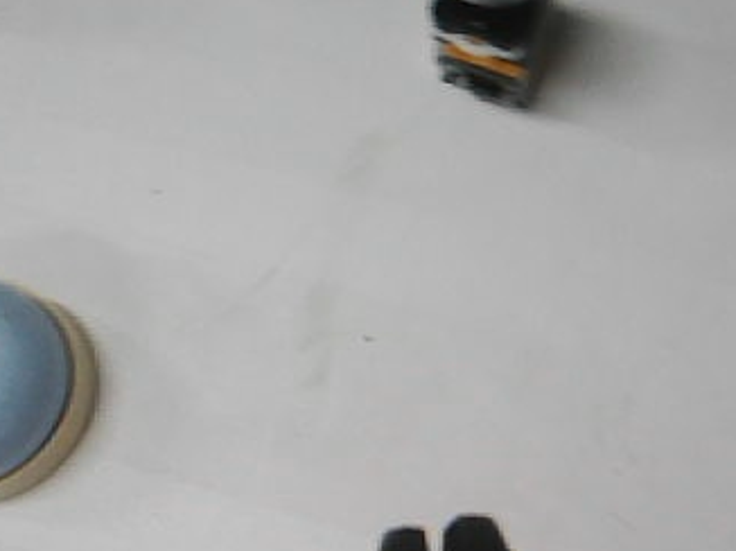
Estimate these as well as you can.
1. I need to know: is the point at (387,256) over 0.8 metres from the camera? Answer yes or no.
no
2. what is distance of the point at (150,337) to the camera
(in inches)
13.0 inches, roughly.
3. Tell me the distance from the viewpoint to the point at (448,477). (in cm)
I'd estimate 30.9 centimetres.
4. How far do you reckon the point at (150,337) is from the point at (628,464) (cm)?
My estimate is 14.3 centimetres.
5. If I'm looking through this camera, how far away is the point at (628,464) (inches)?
The camera is 12.0 inches from the point at (628,464).
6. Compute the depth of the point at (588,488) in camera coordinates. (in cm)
About 30.5 centimetres.
